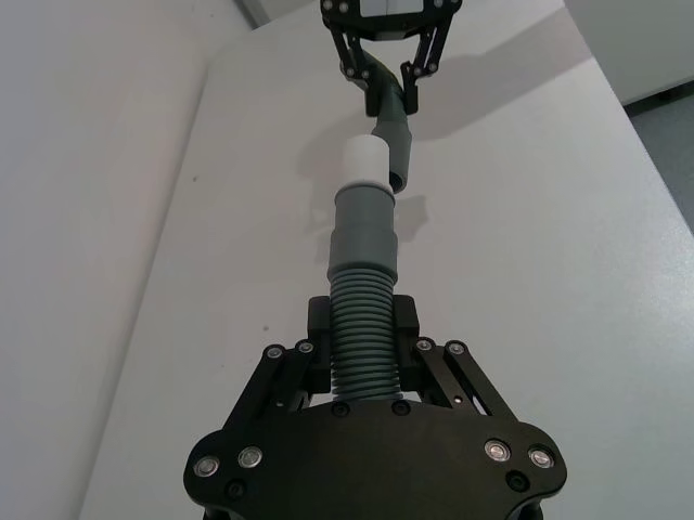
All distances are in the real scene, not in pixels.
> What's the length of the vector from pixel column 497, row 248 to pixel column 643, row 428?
6.4 inches
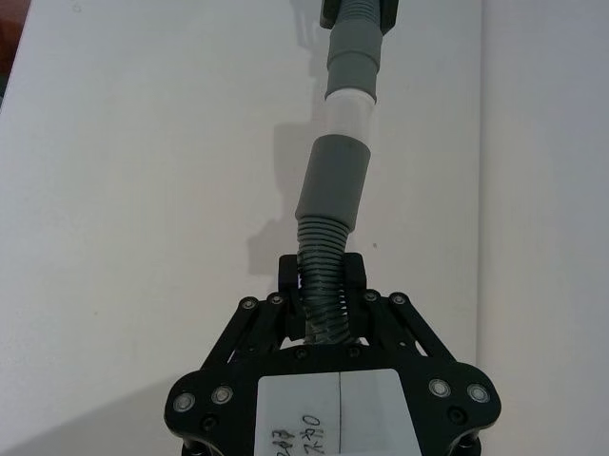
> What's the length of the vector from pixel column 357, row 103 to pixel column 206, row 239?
7.2 inches
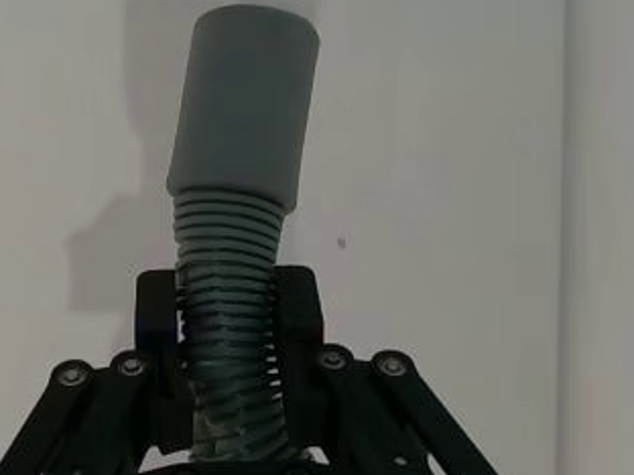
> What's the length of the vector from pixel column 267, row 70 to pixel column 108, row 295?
6.9 inches
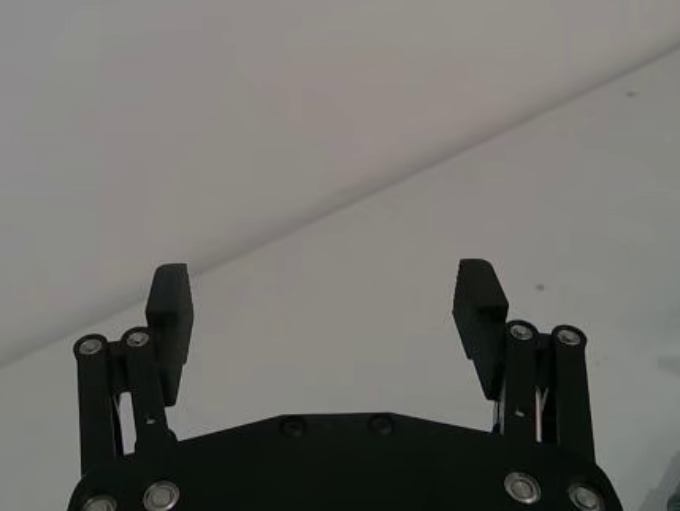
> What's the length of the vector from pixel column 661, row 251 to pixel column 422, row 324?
6.3 inches
